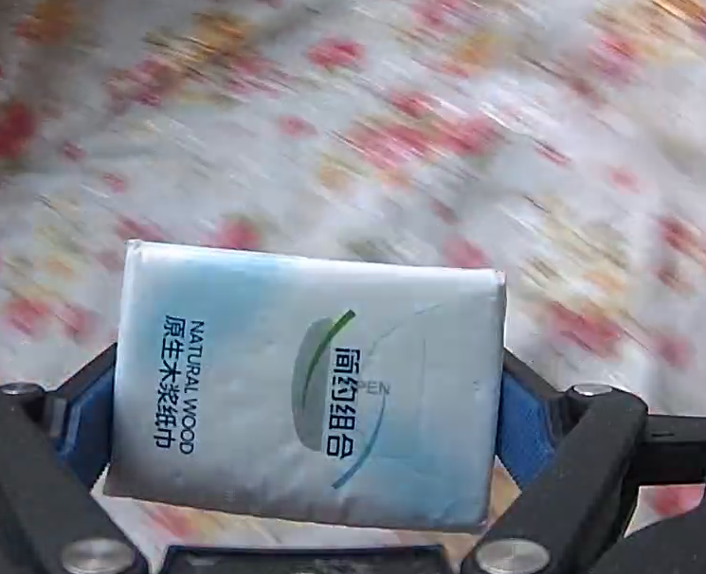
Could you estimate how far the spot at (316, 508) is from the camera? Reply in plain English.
I'd estimate 114 mm.
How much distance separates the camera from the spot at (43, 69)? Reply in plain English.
It's roughly 314 mm from the lens.
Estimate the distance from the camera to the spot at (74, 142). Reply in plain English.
Around 319 mm.
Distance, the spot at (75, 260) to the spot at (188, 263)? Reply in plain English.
Looks like 189 mm.
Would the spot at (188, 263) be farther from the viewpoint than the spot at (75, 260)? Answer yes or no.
No.
